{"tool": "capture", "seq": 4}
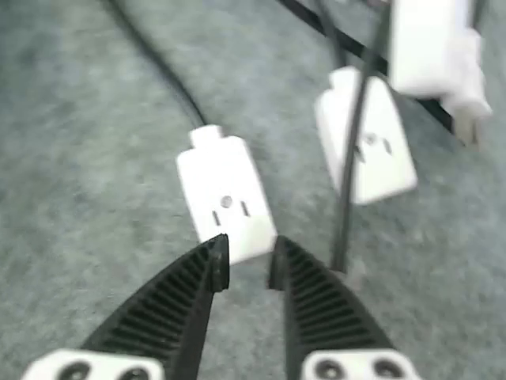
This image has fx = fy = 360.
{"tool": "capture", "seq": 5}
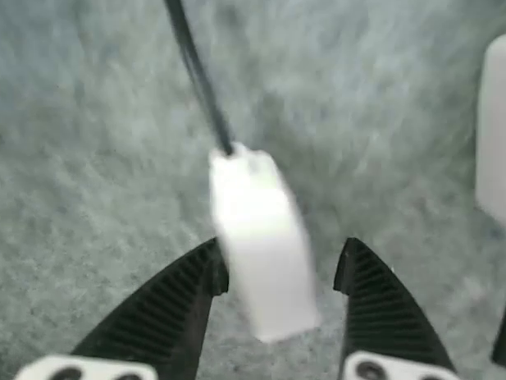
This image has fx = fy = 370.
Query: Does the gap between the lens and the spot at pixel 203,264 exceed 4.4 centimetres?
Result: Yes.
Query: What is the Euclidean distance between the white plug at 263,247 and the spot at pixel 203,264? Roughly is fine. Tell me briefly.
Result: I'd say 2 centimetres.
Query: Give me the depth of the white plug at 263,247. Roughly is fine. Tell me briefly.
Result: 10 centimetres or so.
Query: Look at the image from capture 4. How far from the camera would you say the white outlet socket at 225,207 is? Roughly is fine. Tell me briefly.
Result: Maybe 15 centimetres.
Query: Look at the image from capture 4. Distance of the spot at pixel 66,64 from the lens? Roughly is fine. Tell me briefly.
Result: It's roughly 15 centimetres from the lens.
